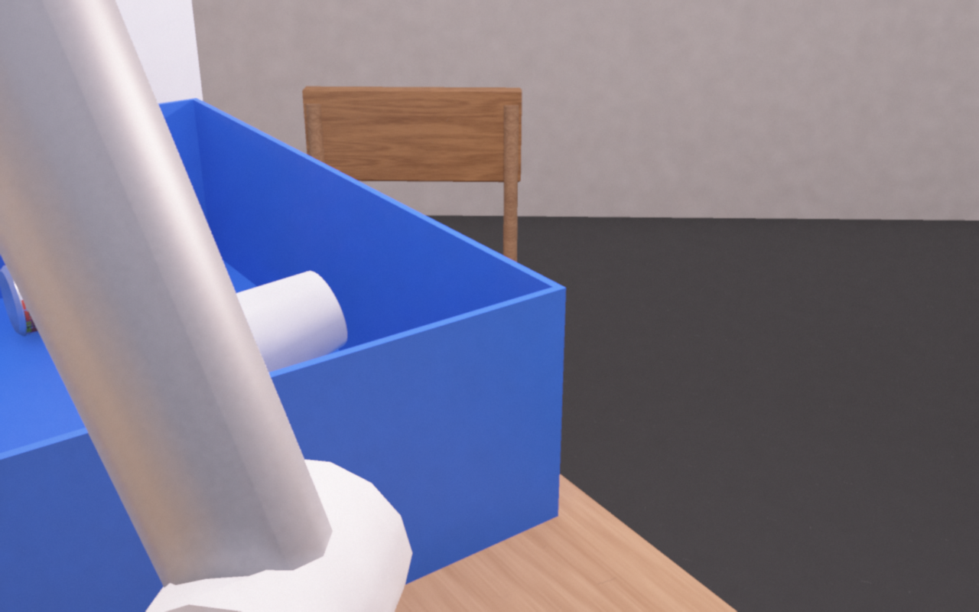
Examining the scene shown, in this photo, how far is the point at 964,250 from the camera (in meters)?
3.548

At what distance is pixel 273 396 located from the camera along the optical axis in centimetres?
32.1

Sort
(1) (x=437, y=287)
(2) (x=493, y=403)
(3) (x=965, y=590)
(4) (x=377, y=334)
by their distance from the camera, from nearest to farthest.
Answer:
(2) (x=493, y=403), (1) (x=437, y=287), (4) (x=377, y=334), (3) (x=965, y=590)

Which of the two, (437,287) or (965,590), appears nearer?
(437,287)

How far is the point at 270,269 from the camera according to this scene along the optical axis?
102.5 centimetres

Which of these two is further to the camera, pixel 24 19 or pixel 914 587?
pixel 914 587

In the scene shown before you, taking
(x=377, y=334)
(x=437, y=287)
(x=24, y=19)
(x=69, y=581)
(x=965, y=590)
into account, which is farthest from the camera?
(x=965, y=590)

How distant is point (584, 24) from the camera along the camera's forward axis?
140.27 inches

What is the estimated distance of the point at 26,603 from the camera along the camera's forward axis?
50.6cm

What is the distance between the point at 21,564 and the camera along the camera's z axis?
49.8cm

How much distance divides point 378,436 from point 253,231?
0.490 meters

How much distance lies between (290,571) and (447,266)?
443 millimetres

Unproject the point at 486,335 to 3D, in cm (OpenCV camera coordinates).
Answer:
(-0.2, 1.7, 62.3)

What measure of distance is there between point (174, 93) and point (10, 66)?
104.8 cm

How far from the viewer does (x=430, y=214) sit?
152.09 inches

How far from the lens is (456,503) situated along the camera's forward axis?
2.155 feet

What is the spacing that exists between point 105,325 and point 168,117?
0.847 m

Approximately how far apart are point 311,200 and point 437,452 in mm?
350

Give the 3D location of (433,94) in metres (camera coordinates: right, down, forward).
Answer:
(-0.107, -0.403, 2.012)

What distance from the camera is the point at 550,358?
2.171 ft

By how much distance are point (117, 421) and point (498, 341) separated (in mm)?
353

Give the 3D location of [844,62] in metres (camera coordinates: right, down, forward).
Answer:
(1.207, -0.829, 3.593)
